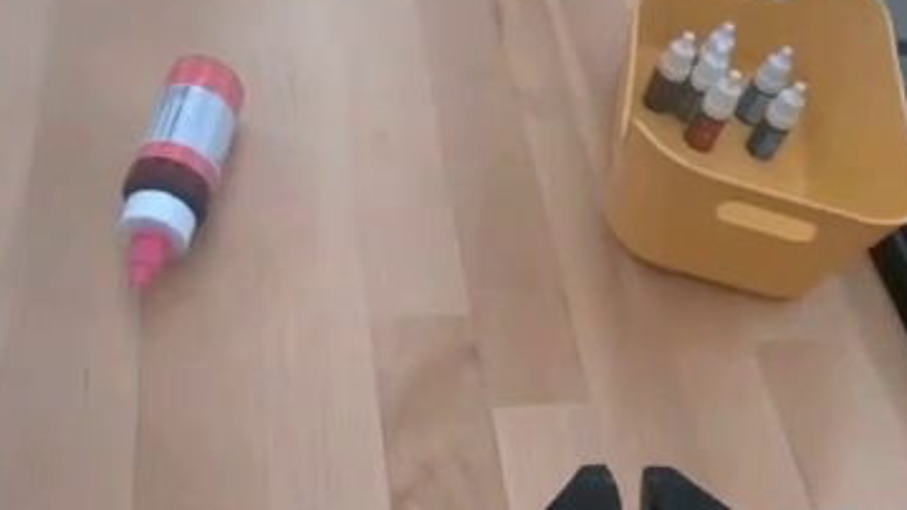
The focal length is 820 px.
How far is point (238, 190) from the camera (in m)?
0.383
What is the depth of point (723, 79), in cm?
45.6
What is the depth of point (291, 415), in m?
0.331
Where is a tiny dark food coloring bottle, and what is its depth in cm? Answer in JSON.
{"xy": [668, 84], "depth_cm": 47.2}
